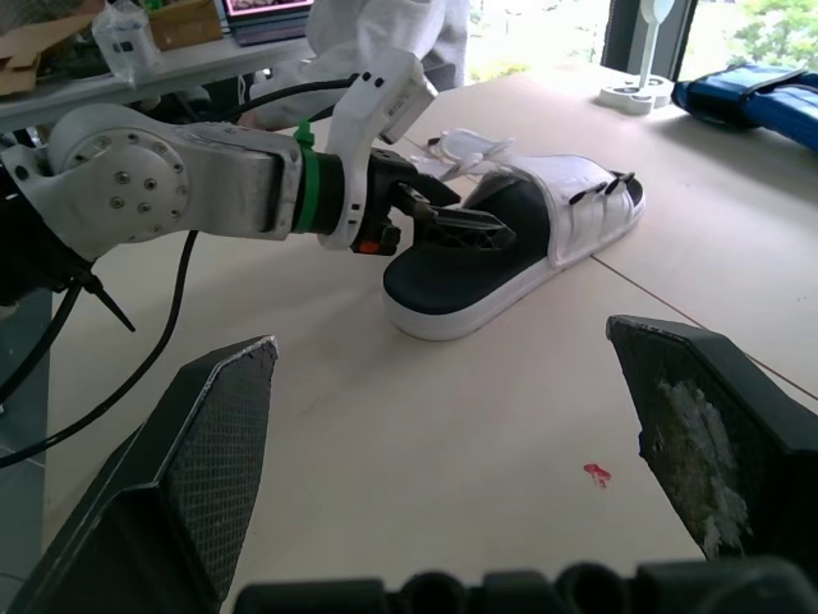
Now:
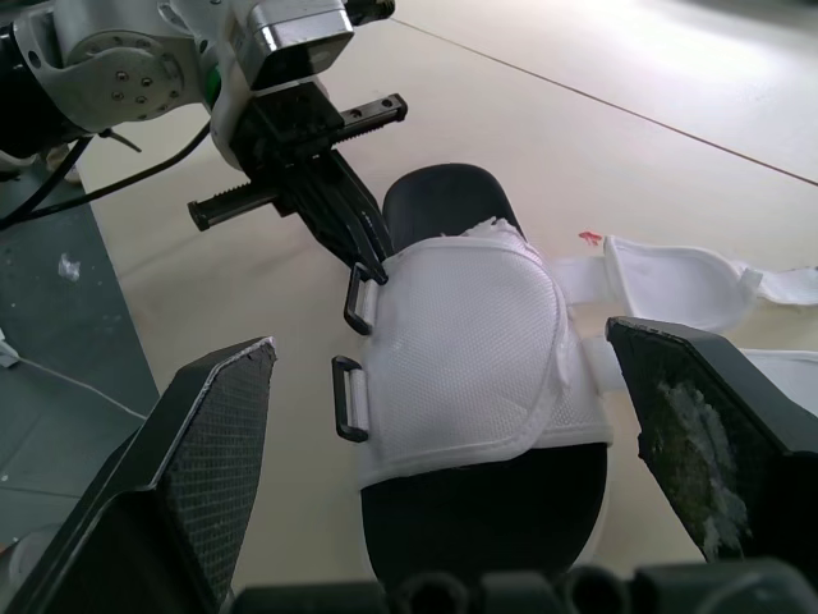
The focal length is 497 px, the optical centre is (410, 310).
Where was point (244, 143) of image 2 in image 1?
moved
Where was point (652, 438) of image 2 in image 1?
on the gripper
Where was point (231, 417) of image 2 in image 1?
on the gripper
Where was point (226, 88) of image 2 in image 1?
moved
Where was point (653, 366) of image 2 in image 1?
on the gripper
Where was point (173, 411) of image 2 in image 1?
on the gripper
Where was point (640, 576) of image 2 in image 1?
on the gripper
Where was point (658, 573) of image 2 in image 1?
on the gripper
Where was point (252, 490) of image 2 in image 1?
on the gripper
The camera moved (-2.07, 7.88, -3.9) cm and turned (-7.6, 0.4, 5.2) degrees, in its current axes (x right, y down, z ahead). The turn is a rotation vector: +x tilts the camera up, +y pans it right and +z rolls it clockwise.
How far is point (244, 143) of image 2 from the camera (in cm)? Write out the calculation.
Match in image 1: it moved, so can't triangulate
Estimated depth ~ 23.0 cm
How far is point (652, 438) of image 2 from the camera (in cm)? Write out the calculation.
Match in image 1: it moves with the camera, so can't triangulate
Estimated depth ~ 8.4 cm
